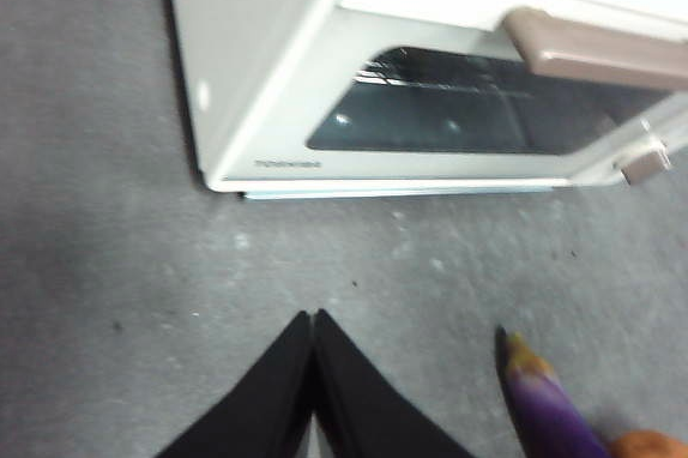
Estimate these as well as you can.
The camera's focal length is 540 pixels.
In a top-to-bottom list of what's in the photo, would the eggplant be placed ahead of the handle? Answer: No
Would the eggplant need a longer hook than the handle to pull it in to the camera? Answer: Yes
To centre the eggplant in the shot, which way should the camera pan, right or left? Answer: Right
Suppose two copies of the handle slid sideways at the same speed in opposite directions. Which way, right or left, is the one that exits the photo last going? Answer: Left
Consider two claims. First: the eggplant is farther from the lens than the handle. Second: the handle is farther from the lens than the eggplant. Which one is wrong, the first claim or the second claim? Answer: The second claim
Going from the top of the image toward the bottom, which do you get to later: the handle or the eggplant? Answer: The eggplant
